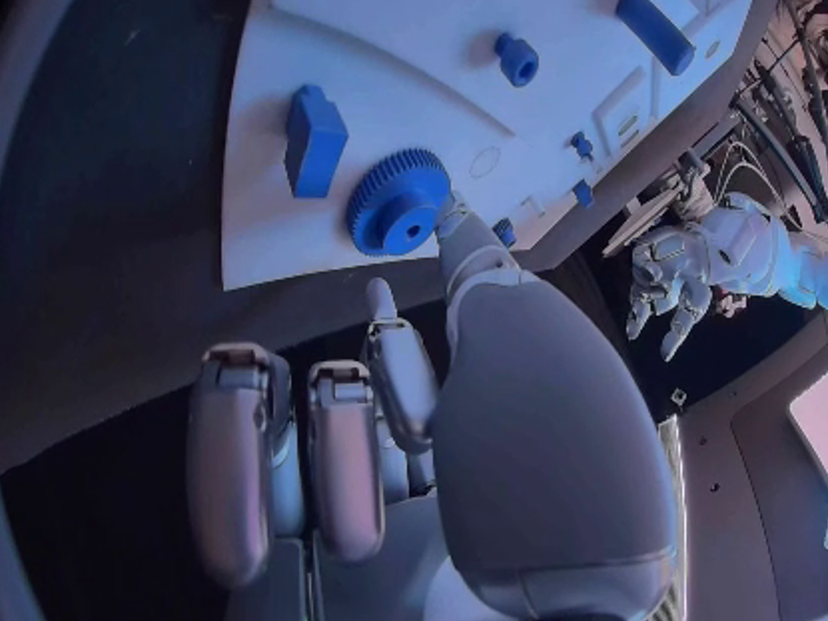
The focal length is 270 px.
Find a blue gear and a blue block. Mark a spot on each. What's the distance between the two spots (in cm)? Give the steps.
Blue gear: pixel (398, 204), depth ≈ 12.4 cm
Blue block: pixel (314, 138), depth ≈ 6.2 cm
Difference in the image plane ≈ 1.5 cm
Depth difference = 12.4 - 6.2 = 6.2 cm
Distance = sqrt(difference in the image plane^2 + depth difference^2) = sqrt(1.5^2 + 6.2^2) = 6.4 cm
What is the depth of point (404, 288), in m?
0.281
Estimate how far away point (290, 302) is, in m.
0.181
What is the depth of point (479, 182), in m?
0.179
